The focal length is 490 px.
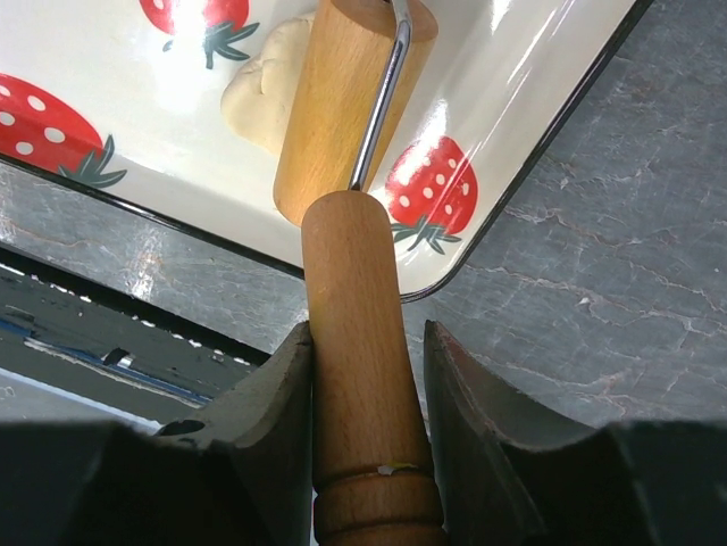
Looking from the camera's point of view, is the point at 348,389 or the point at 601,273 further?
the point at 601,273

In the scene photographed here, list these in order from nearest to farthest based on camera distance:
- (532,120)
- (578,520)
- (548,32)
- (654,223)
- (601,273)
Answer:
(578,520) → (548,32) → (532,120) → (654,223) → (601,273)

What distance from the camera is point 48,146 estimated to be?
247mm

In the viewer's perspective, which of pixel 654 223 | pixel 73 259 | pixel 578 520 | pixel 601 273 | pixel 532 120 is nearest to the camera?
pixel 578 520

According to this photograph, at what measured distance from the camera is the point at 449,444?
10.4 cm

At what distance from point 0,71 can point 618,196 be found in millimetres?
293

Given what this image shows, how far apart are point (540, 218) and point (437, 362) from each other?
0.508ft

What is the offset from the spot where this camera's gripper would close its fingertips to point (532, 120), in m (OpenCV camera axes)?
(0.069, -0.084, 0.061)

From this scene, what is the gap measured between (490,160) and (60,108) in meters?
0.20

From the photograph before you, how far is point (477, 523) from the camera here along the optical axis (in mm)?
77

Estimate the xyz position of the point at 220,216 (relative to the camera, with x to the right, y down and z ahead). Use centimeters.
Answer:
(-7.5, -3.0, 26.4)

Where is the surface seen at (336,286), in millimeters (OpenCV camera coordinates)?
(-7, 4, 133)

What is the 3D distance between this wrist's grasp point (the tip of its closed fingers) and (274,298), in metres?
0.17

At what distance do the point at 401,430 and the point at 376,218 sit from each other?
0.06 metres

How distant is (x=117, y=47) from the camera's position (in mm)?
214

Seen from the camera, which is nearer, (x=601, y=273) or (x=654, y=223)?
(x=654, y=223)

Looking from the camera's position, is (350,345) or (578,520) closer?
(578,520)

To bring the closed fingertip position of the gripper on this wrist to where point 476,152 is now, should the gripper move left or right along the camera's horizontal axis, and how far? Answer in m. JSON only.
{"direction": "right", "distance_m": 0.047}

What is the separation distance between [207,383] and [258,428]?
0.32 m

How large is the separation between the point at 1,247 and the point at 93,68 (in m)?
0.15

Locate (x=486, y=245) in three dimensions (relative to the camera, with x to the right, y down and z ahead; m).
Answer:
(0.066, -0.015, 0.259)

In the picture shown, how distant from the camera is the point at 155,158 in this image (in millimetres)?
248

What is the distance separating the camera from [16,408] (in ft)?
1.38

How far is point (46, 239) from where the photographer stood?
11.79 inches

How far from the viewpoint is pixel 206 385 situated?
36.9 centimetres

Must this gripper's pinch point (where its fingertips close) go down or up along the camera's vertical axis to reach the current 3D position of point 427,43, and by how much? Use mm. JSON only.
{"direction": "up", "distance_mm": 94}

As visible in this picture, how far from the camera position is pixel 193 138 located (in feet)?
0.78
